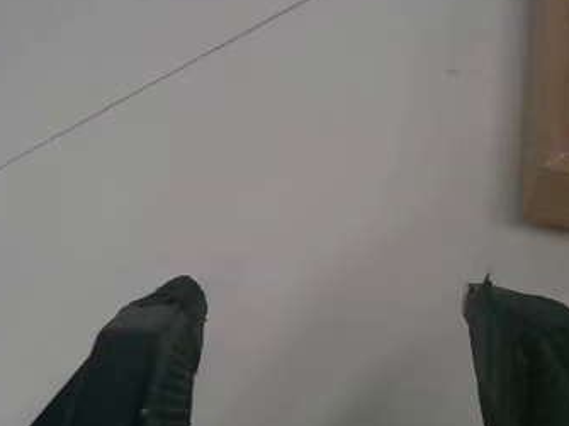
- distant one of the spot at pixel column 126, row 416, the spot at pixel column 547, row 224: The spot at pixel column 547, row 224.
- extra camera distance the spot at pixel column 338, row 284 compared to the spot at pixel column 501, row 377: 8 centimetres.
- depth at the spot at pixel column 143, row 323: 8 centimetres.
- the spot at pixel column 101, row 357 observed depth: 7 centimetres.
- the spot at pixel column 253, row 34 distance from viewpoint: 23 centimetres.
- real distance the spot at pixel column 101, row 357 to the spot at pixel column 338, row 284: 10 centimetres.
